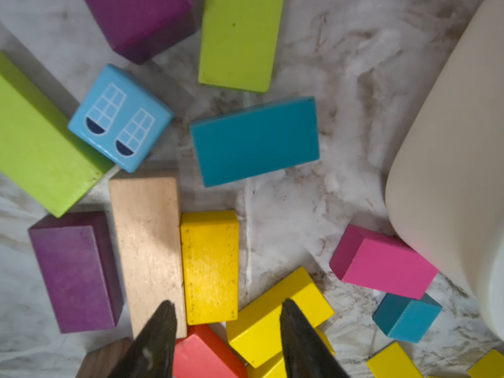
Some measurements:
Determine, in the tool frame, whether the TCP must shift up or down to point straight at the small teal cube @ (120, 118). In the gripper's own frame, pointing straight at the small teal cube @ (120, 118) requires the gripper to move up.
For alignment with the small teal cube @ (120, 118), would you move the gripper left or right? From what I can see, left.
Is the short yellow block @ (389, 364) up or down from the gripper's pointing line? To aim directly at the short yellow block @ (389, 364), the end effector must shift, in its own frame, down.
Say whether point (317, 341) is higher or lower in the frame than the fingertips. Point (317, 341) is lower in the frame.
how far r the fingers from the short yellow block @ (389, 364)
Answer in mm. Around 157 mm to the short yellow block @ (389, 364).
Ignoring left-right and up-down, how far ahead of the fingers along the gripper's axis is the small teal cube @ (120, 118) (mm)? About 26 mm.
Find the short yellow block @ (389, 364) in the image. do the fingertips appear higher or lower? In the image, the fingertips appear higher than the short yellow block @ (389, 364).
